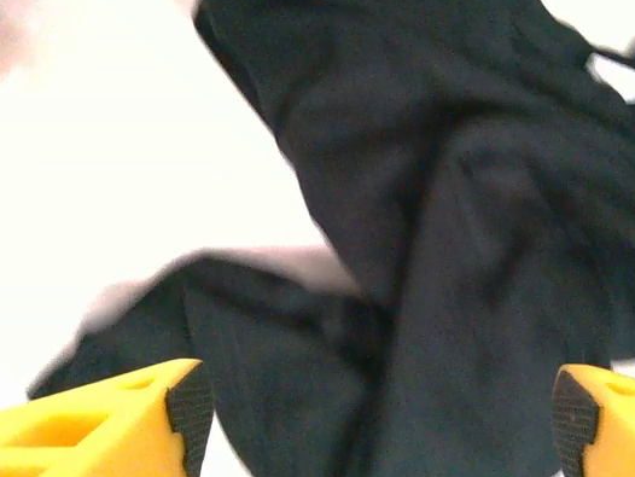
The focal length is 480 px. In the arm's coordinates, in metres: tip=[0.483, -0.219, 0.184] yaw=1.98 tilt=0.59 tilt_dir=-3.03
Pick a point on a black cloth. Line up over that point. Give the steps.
Black cloth: pixel (483, 221)
Where the gripper would land: (323, 309)
Offset right in the picture ≈ 0.080 m
Offset up in the picture ≈ 0.047 m
Picture right, in the arm's axes = (cos(yaw), sin(yaw)) = (cos(1.98), sin(1.98)) = (-0.398, 0.917)
Picture up, in the arm's axes = (-sin(yaw), cos(yaw)) = (-0.917, -0.398)
Move = offset right * picture right + offset up * picture up = 0.080 * (-0.398, 0.917) + 0.047 * (-0.917, -0.398) = (-0.075, 0.055) m
New position = tip + move = (0.483, -0.219) + (-0.075, 0.055) = (0.408, -0.164) m
Length of the move = sqrt((-0.075)^2 + 0.055^2) = 0.093 m
Lined up before moving (within 0.02 m)? 0.093 >= 0.02, so no
